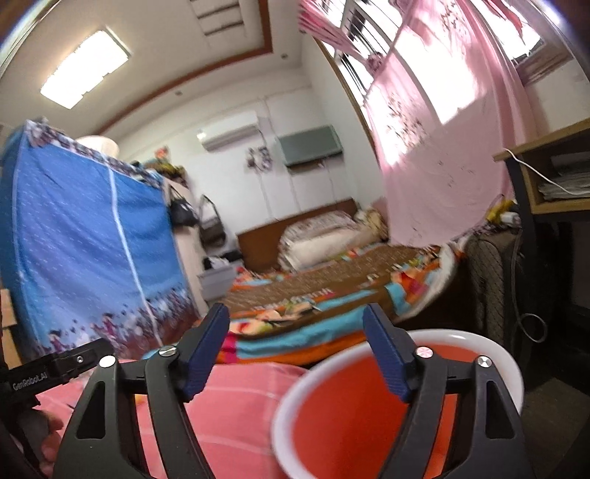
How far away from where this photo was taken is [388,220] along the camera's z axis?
1.94 meters

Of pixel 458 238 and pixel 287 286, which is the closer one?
pixel 458 238

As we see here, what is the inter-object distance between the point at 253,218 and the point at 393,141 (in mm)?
1800

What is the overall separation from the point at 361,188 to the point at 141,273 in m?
2.24

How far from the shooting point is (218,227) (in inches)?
101.15

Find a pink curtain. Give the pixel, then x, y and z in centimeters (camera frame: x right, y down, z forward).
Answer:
(443, 147), at (77.4, -50.7, 90.0)

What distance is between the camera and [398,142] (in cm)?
131.3

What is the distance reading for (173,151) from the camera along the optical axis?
104.62 inches

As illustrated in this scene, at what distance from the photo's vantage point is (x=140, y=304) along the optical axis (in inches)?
43.57

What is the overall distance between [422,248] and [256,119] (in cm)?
239.3

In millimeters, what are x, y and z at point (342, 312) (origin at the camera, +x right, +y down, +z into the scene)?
(141, 185, 611)

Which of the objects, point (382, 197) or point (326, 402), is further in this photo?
point (382, 197)

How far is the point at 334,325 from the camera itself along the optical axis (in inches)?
23.06

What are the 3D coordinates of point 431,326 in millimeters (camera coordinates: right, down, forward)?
(403, 232, 542)

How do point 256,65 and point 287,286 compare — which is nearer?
point 287,286

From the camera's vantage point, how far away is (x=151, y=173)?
5.531 feet

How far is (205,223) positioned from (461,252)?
255.2 cm

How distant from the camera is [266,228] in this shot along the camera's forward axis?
100.22 inches
